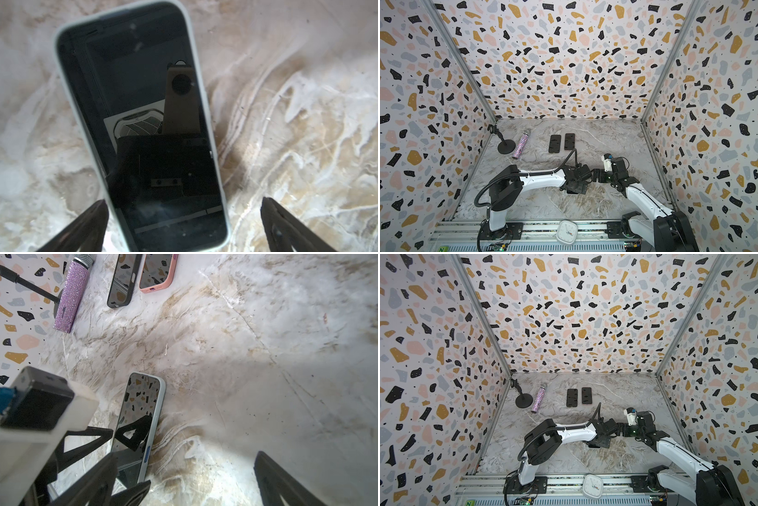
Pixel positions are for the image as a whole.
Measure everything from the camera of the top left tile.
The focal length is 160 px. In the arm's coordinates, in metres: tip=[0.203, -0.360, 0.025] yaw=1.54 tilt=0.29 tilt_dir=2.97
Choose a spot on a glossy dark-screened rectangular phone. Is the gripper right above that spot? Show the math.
Glossy dark-screened rectangular phone: at (139, 109)
Spot straight below the gripper: (183, 201)
Gap right in the picture ≈ -0.028 m
Gap up in the picture ≈ 0.056 m
Picture right, in the arm's axes = (cos(yaw), sin(yaw)) = (cos(1.54), sin(1.54)) = (0.031, 1.000)
Picture up, in the arm's axes = (-sin(yaw), cos(yaw)) = (-1.000, 0.031)
Move = gap right × picture right + gap up × picture up = -0.028 × (0.031, 1.000) + 0.056 × (-1.000, 0.031) = (-0.057, -0.026) m
New position = tip + move = (0.203, -0.360) + (-0.057, -0.026) = (0.146, -0.386) m
Distance to move = √((-0.057)² + (-0.026)²) = 0.063 m
Lined up (within 0.02 m)? 0.063 ≥ 0.02, so no
